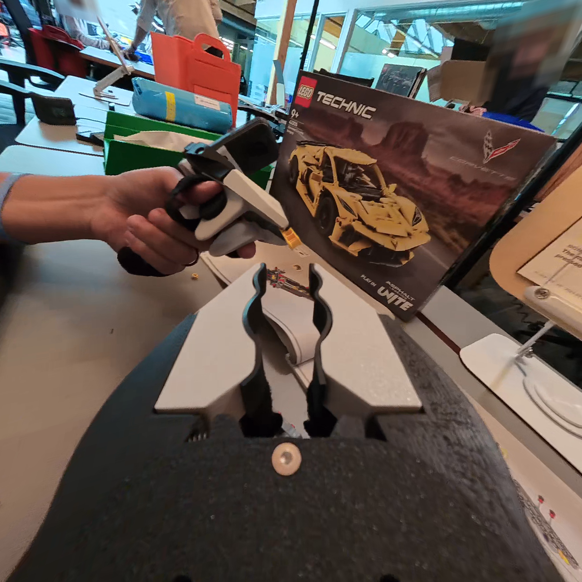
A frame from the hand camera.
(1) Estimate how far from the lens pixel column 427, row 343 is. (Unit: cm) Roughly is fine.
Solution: about 36 cm
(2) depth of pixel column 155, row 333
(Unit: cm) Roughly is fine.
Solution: about 25 cm
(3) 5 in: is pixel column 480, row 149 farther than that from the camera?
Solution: yes
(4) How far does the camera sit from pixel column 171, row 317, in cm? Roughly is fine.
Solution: about 27 cm
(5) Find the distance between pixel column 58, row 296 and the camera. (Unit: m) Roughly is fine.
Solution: about 0.25 m
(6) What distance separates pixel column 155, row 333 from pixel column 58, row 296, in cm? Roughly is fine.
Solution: about 11 cm
